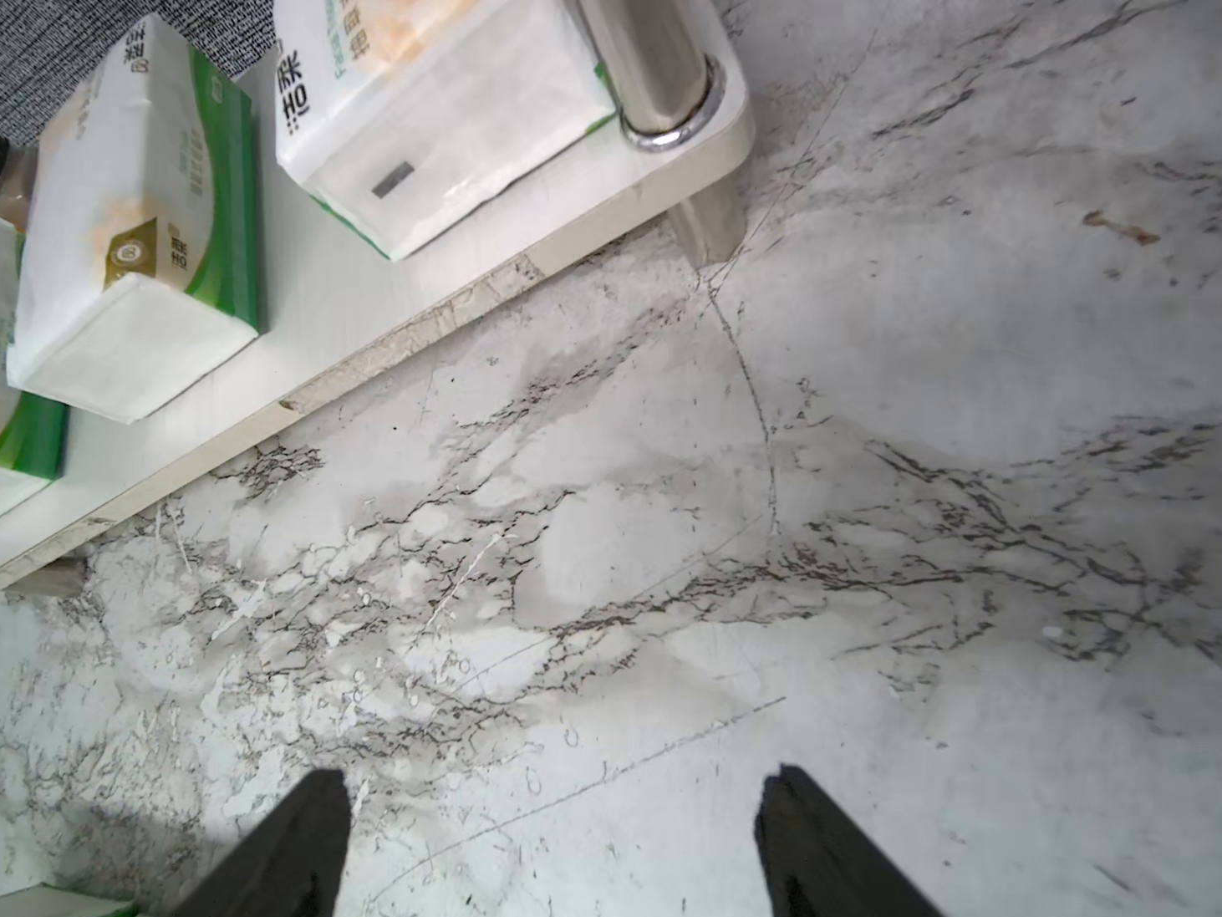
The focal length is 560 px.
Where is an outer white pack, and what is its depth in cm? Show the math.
Pixel: (431, 95)
Endpoints: (275, 129), (591, 129)
Span in pixels = 591 - 275 = 316 px
Actual span ≈ 9.3 cm
Depth = focal length * actual span / span in pixels = 560 * 9.3 / 316 = 16.5 cm
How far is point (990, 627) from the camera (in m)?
0.158
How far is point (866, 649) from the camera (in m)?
0.171
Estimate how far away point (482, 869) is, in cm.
21.2
